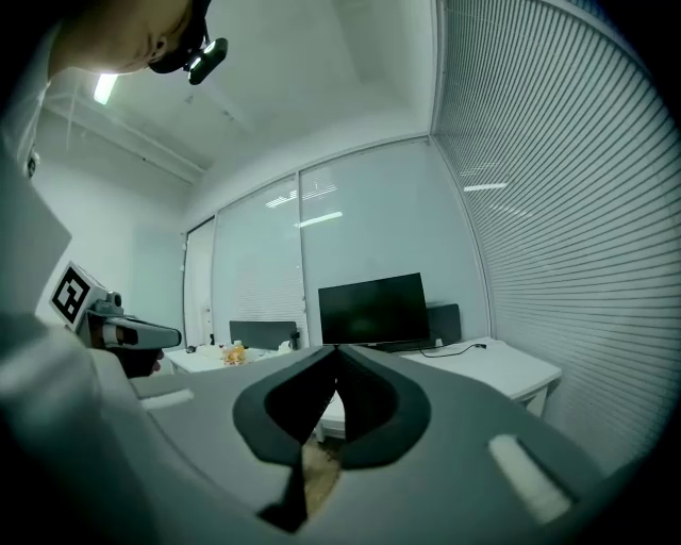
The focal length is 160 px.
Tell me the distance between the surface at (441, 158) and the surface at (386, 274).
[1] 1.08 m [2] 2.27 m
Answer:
1
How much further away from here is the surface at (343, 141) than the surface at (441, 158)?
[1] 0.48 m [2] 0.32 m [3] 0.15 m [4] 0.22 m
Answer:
2
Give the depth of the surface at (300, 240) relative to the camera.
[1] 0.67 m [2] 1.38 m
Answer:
2
